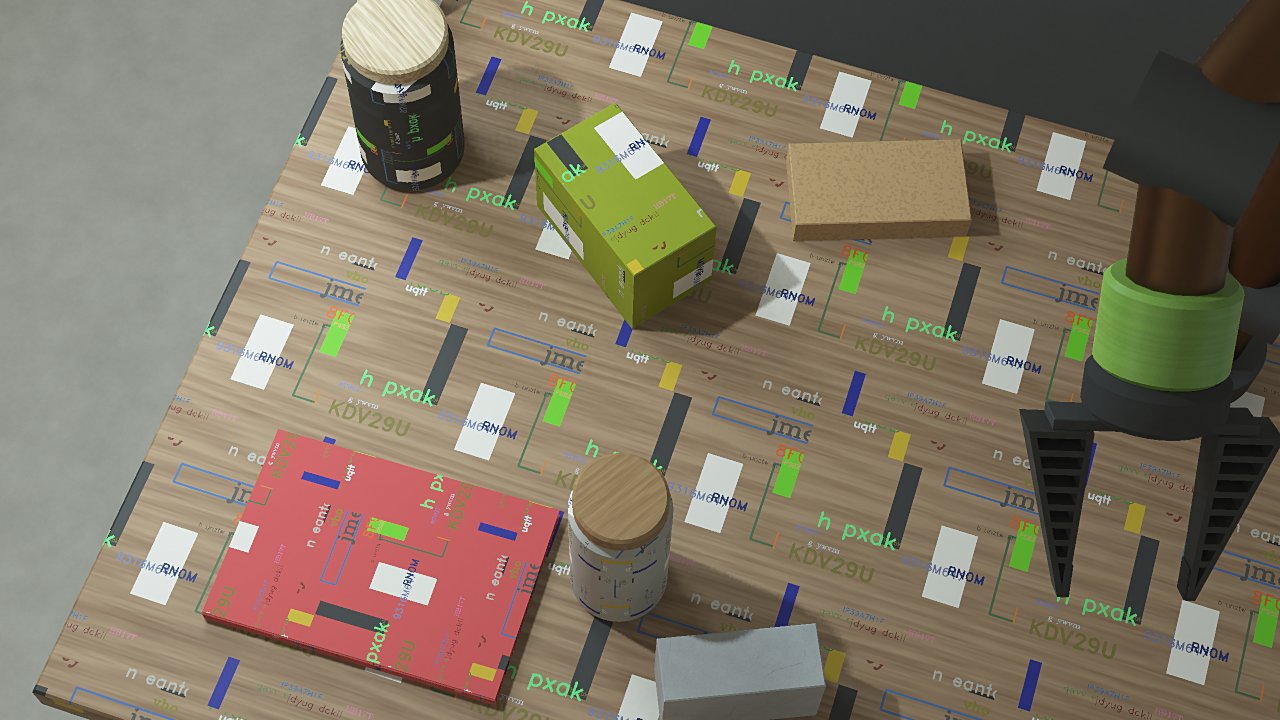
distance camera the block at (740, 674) 1.25 m
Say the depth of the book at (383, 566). 1.34 m
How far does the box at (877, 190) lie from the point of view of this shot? 1.45 m
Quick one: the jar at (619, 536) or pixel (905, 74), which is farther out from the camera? pixel (905, 74)
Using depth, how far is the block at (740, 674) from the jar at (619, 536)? 0.12 m
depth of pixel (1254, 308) 1.29 m
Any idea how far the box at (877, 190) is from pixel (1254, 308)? 0.29 m
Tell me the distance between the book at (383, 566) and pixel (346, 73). 0.33 m
